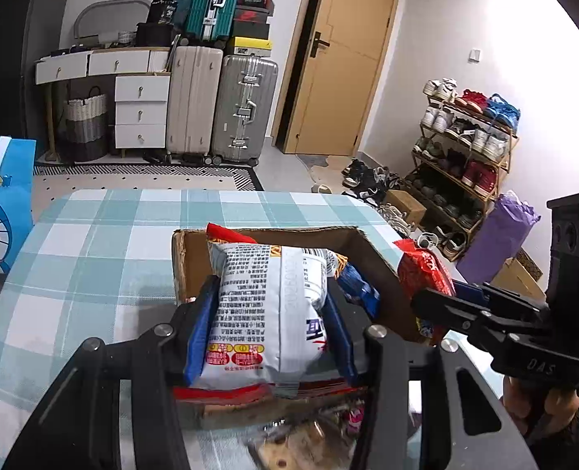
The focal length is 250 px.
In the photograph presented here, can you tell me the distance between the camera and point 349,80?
2.656 m

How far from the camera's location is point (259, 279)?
0.335 feet

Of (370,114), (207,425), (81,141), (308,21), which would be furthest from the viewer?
(370,114)

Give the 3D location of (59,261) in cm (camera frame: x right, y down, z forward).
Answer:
(-40.2, 5.8, 30.9)

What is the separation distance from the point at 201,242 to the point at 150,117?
2122mm

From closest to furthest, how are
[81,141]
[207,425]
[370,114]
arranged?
[207,425]
[81,141]
[370,114]

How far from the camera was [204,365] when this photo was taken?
78 millimetres

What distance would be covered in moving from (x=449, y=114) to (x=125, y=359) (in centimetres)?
249.9

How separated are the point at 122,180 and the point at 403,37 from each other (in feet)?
11.738

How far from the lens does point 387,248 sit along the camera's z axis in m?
0.670

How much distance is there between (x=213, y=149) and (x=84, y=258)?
83.17 inches

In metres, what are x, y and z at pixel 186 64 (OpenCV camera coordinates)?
(-0.826, -1.389, 1.606)

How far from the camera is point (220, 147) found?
7.399ft

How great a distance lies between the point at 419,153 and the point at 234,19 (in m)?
2.202

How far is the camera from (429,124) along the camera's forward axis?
1.890 metres

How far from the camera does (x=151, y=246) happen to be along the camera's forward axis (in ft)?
1.370

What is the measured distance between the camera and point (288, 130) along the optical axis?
283.1 cm

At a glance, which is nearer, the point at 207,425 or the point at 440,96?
the point at 207,425

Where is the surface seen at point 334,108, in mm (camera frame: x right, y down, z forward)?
(587, -1562, 2853)

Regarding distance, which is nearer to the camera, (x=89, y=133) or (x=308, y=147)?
(x=89, y=133)

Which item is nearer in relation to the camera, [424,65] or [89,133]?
[89,133]

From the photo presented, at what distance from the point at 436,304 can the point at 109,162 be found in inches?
98.45

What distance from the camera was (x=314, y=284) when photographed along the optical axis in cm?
10.4
